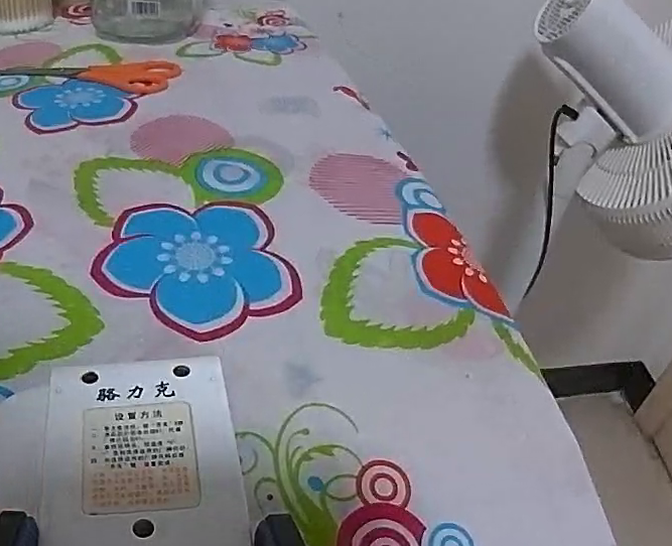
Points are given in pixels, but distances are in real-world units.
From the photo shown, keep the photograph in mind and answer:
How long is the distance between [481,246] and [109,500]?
80.2 cm

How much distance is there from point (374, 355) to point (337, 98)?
21.5 centimetres

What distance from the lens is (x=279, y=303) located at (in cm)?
23.1

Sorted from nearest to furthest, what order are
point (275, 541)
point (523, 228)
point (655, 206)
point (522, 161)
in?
point (275, 541) → point (655, 206) → point (522, 161) → point (523, 228)

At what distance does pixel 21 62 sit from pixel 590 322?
40.25 inches

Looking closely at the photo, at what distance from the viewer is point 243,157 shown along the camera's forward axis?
309 mm

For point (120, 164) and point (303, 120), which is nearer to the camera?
point (120, 164)

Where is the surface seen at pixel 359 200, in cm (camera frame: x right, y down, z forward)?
(1.2, -3.4, 29.5)

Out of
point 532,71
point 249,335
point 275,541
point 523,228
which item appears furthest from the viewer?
point 523,228

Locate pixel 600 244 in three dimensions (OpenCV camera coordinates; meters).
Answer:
(0.441, -0.060, 0.957)

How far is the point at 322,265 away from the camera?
0.827 ft

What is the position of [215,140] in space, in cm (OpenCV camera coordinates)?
(-6.1, -7.0, 31.9)

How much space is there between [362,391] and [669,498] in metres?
1.22

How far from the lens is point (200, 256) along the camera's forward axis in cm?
24.4

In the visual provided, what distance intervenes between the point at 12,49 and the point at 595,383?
3.994 feet

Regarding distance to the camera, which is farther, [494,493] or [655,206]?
[655,206]

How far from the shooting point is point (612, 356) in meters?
1.19

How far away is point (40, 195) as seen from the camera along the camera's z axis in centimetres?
26.1

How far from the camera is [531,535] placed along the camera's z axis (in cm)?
17.5

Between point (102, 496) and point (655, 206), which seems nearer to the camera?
point (102, 496)

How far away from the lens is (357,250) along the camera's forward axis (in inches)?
10.40

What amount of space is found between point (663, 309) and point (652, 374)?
19.4 centimetres

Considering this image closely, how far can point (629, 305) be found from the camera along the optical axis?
1082mm
